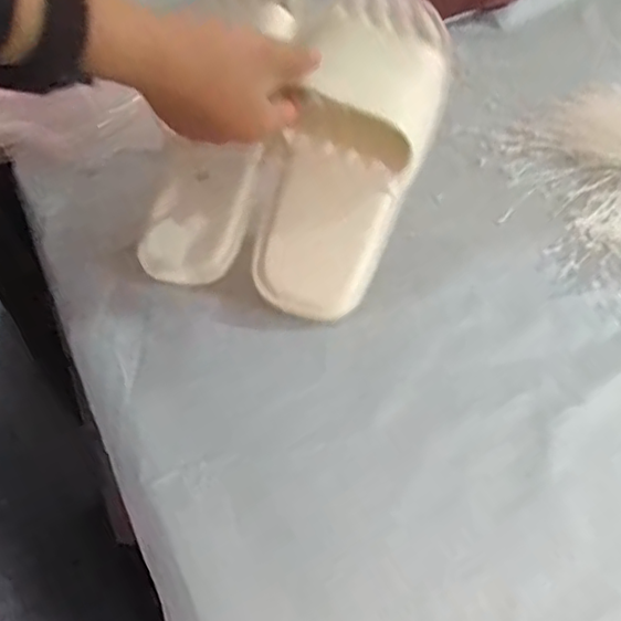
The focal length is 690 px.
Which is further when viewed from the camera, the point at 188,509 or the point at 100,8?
the point at 188,509

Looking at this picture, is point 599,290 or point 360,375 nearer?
point 360,375

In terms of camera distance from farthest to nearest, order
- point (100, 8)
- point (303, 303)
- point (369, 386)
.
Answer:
point (303, 303), point (369, 386), point (100, 8)

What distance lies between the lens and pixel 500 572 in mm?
329

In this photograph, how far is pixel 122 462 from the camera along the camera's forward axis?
397 mm

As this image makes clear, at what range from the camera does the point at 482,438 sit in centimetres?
38.3

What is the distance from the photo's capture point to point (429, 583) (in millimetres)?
327

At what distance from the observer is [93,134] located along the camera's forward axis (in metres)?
0.62

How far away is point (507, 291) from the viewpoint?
0.47m

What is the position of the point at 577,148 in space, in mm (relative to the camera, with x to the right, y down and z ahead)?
(221, -133, 574)

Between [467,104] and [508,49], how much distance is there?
0.474ft

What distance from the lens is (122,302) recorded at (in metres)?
0.48

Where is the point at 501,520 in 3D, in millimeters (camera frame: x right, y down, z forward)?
(98, 108, 348)

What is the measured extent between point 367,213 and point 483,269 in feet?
0.32

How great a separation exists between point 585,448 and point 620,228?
19.4cm

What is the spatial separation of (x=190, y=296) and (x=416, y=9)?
0.807ft

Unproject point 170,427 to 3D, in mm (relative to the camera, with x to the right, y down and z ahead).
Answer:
(-81, 68, 402)

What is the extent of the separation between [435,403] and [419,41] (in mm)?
251

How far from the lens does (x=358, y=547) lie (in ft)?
1.12

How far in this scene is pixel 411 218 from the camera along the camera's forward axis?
0.52 m

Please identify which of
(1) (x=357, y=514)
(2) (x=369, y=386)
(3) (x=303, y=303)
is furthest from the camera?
(3) (x=303, y=303)

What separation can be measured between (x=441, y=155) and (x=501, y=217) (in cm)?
8.5
